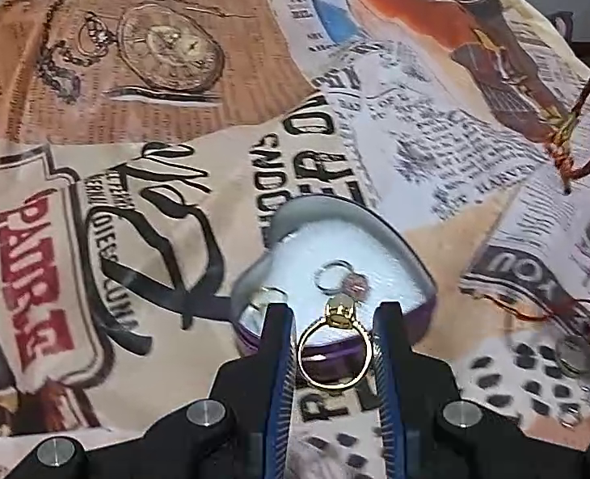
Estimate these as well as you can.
Looking at the newspaper-print blanket at (174, 175) and the spot at (452, 212), what sits nearer the lens is the spot at (452, 212).
The direct distance between the newspaper-print blanket at (174, 175) and the heart-shaped tin at (332, 271) works out to 167 mm.
Looking through the camera, the spot at (2, 94) is about 422 mm away.
Between the spot at (4, 306) and the spot at (2, 94), the distance is 286 mm.
In camera coordinates, the heart-shaped tin at (332, 271) has a depth of 260 mm.
The image puts the spot at (391, 155) at a depth of 356 mm.
Of the spot at (415, 214) and the spot at (4, 306), the shallower in depth is the spot at (4, 306).
In this image, the depth of the spot at (502, 402) is roughly 195 mm.
